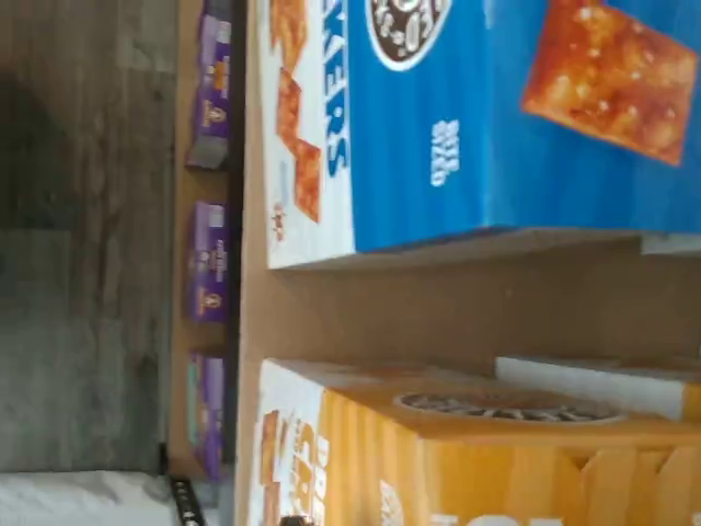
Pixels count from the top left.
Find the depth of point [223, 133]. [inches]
approx. 30.6 in
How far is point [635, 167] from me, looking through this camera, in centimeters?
approx. 12.4 cm
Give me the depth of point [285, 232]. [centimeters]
approx. 28.2 cm
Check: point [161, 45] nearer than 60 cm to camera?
nope
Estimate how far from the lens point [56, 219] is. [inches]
approx. 38.0 in
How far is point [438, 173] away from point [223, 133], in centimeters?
approx. 67.5 cm
